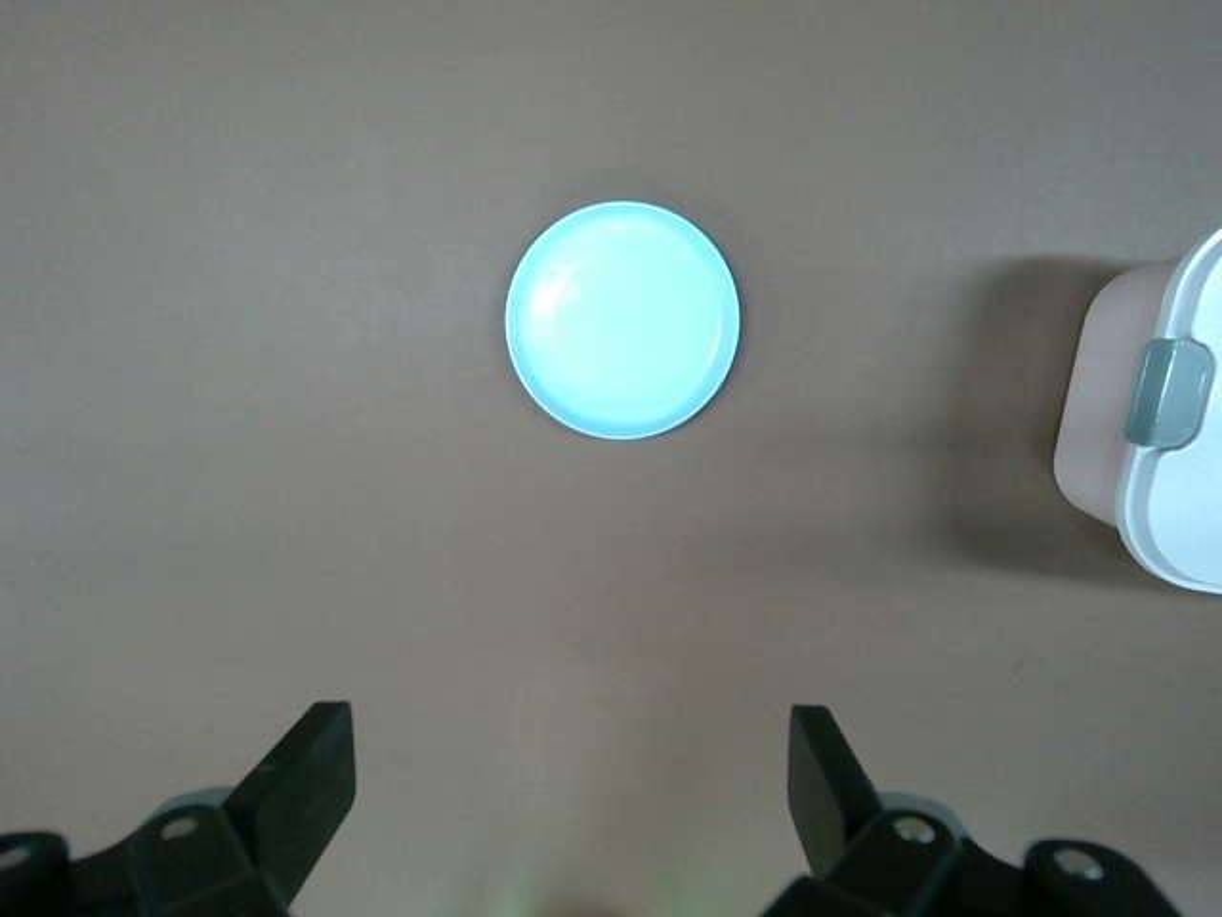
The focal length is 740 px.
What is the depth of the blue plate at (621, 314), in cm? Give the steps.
True size ≈ 18.5 cm
Edge pixels: (622, 203), (622, 438)
Size in pixels = 438 − 203 = 235 px
Depth = focal length × true size / size in pixels = 740 × 18.5 / 235 = 58.3 cm
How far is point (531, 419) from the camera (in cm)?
62.2
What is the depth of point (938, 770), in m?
0.657
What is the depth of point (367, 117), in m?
0.588
